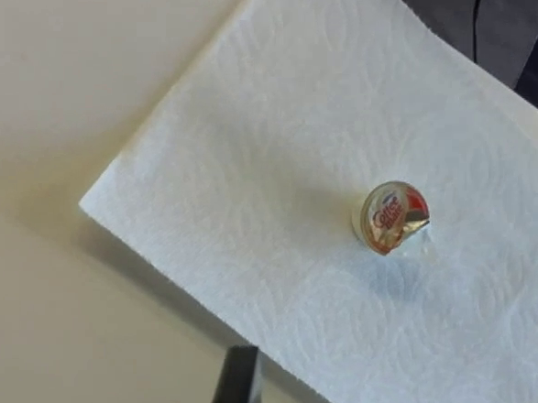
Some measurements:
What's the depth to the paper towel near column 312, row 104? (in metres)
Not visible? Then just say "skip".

0.324

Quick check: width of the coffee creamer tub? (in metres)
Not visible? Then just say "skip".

0.036

